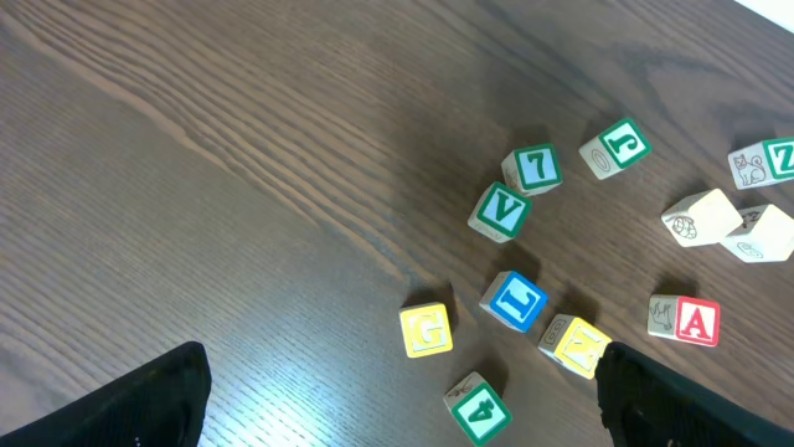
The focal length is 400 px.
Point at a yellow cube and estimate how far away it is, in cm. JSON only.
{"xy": [423, 318], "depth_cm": 26.3}
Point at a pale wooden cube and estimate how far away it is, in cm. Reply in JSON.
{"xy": [759, 241], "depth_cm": 28.0}
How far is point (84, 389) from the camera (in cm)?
27.7
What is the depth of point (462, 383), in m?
0.28
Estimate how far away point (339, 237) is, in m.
0.30
